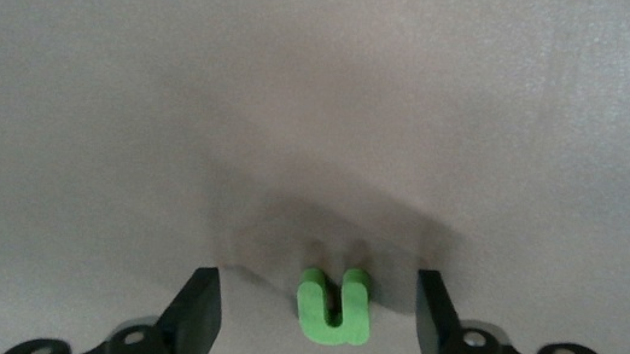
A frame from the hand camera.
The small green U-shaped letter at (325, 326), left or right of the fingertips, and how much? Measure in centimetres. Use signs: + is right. 0.3
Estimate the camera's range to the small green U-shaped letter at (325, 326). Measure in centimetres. 15.3
